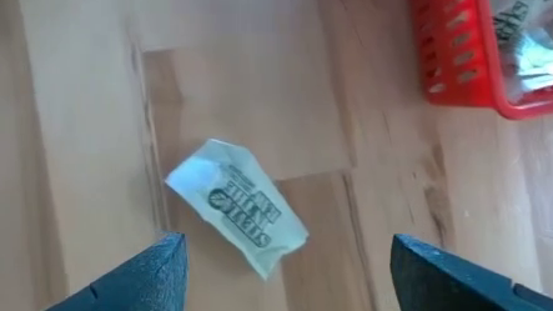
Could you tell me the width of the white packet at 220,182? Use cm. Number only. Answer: 3.1
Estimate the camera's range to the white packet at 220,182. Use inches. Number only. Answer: 6.6
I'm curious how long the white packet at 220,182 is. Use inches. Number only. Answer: 2.4
